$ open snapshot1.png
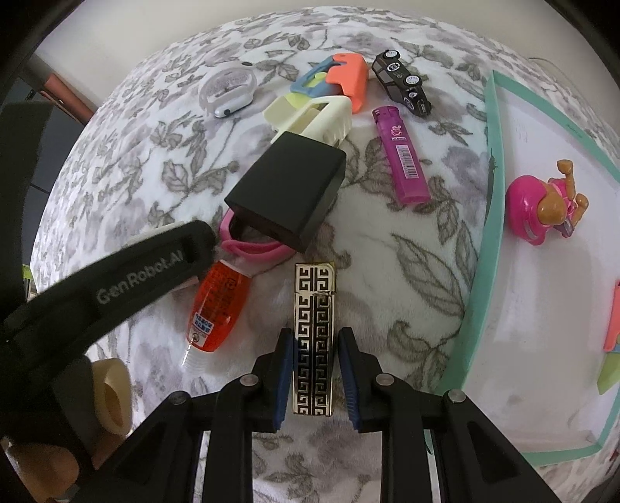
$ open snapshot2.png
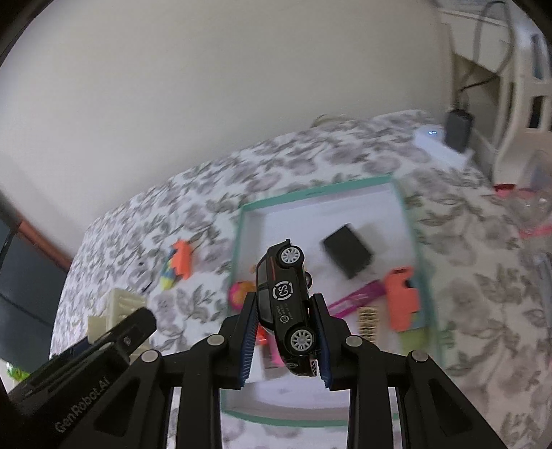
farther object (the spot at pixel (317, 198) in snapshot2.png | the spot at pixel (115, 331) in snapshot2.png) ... the spot at pixel (317, 198) in snapshot2.png
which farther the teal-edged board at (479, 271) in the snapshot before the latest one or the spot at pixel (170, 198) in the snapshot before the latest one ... the spot at pixel (170, 198) in the snapshot before the latest one
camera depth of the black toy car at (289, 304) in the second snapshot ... 9.8 cm
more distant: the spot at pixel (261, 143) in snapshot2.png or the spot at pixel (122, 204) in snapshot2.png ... the spot at pixel (122, 204) in snapshot2.png
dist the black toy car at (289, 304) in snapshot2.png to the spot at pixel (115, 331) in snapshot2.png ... 9.8 cm
